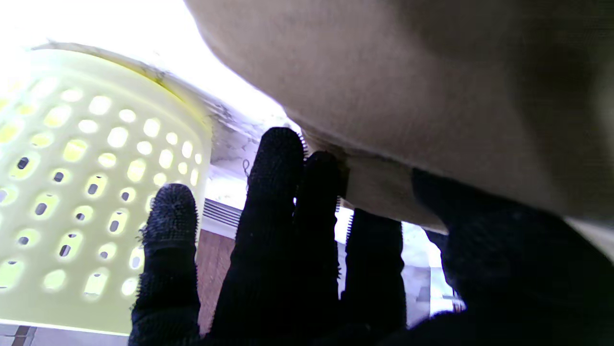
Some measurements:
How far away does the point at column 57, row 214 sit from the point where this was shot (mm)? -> 140
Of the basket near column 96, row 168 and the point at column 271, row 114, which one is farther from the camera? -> point at column 271, row 114
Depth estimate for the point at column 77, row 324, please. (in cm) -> 12.9
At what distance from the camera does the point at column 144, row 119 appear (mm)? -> 188
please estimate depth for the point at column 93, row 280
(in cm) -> 14.0
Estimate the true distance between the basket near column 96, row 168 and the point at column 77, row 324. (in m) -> 0.085
